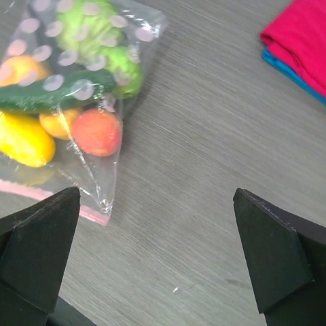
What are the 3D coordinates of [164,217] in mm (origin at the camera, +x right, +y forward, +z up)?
(2, 379, -77)

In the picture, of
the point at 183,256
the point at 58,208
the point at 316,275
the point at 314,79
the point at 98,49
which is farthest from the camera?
the point at 314,79

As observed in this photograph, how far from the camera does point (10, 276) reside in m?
0.082

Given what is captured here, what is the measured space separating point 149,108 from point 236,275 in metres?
0.273

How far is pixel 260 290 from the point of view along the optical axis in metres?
0.112

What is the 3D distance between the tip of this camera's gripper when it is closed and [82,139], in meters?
0.221

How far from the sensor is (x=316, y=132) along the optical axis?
401 mm

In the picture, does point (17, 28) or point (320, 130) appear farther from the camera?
point (320, 130)

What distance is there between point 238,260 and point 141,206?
0.153 meters

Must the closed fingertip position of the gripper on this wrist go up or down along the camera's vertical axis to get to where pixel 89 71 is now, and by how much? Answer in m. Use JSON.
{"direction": "up", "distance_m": 0.130}

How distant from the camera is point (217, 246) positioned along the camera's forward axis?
0.368 meters

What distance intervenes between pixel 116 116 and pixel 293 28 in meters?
0.303

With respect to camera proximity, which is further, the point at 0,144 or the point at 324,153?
the point at 324,153

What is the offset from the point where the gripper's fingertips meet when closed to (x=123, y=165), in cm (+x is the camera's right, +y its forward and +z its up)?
(-5.5, 24.8, 1.4)

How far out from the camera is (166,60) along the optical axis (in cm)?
43.6

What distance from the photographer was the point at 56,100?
12.49 inches

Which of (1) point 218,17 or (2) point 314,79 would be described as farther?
(1) point 218,17

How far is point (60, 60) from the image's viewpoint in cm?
33.7

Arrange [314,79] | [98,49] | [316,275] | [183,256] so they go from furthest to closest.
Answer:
[314,79], [183,256], [98,49], [316,275]

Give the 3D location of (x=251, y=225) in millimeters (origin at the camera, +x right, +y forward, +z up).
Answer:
(41, 122, -29)

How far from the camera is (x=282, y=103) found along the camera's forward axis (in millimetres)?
413

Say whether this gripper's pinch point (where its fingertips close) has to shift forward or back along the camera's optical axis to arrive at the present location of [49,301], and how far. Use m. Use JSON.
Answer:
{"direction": "back", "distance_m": 0.039}

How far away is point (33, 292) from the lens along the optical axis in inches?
3.79

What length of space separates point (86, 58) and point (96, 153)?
4.81 inches

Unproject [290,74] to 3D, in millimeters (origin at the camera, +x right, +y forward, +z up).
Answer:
(200, 413, 137)

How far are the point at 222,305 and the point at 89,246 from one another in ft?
0.651

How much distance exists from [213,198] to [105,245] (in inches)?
6.59
